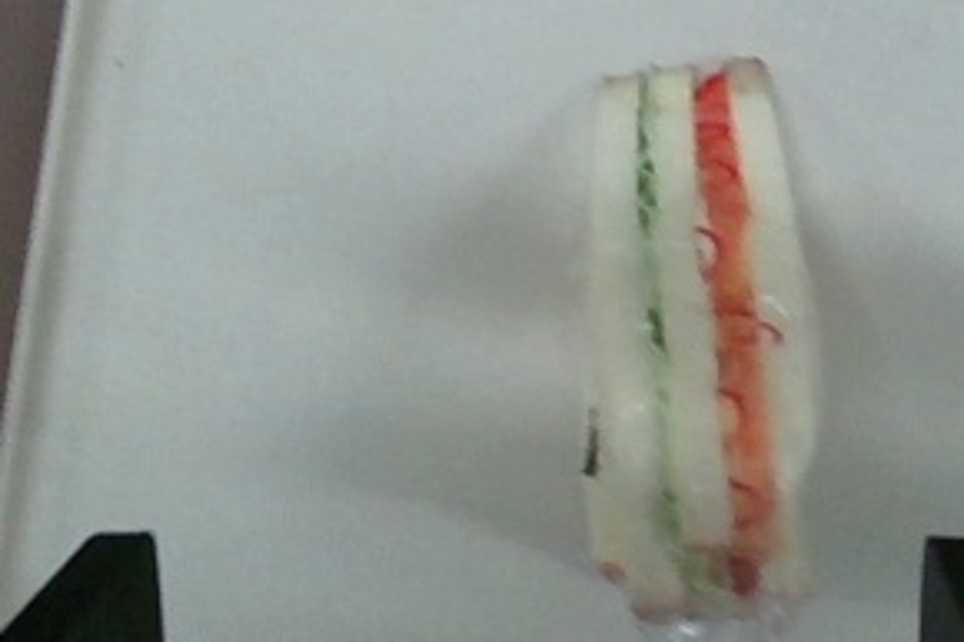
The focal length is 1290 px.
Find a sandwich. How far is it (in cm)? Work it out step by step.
Position in the image: (696, 340)
Endpoints: (699, 630), (706, 68)
Apparent span = sqrt((706 - 699)^2 + (630 - 68)^2) = 562 px
Actual span: about 14.6 cm
Depth = focal length * actual span / apparent span = 1290 * 14.6 / 562 = 33.5 cm
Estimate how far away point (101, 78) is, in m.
0.360
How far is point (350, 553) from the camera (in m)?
0.381
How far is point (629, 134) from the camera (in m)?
0.353
